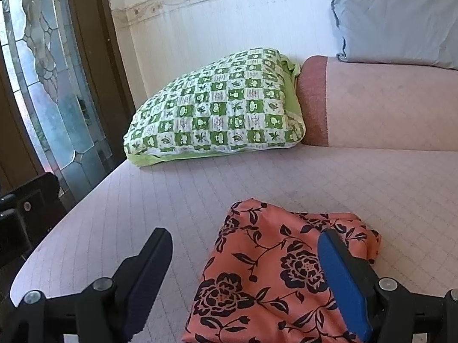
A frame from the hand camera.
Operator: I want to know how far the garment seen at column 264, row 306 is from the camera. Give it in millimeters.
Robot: 287 millimeters
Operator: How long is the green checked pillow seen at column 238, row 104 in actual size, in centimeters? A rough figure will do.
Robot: 51 centimeters
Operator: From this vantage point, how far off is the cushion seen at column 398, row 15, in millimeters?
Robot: 643 millimeters
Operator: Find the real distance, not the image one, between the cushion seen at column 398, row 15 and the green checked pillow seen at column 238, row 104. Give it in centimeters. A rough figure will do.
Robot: 60 centimeters
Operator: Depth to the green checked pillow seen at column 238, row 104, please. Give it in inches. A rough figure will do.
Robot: 27 inches
